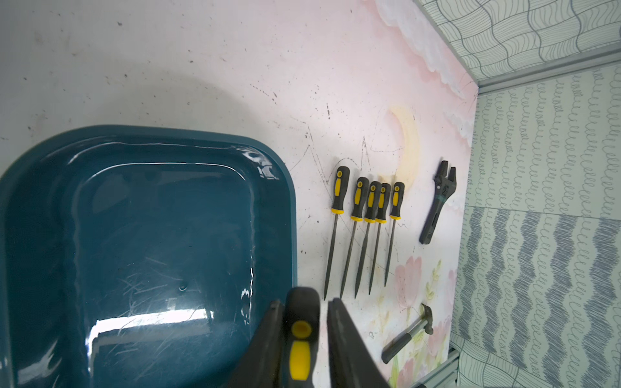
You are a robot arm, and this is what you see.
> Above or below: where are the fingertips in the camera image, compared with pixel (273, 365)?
In the camera image, the fingertips are above pixel (273, 365).
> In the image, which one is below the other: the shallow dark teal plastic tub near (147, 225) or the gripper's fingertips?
The gripper's fingertips appear below the shallow dark teal plastic tub near (147, 225) in the image.
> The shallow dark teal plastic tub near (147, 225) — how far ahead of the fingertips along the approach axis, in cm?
Something like 8.7 cm.
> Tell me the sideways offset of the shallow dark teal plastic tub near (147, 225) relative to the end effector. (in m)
0.132 m left to line up with the shallow dark teal plastic tub near (147, 225).
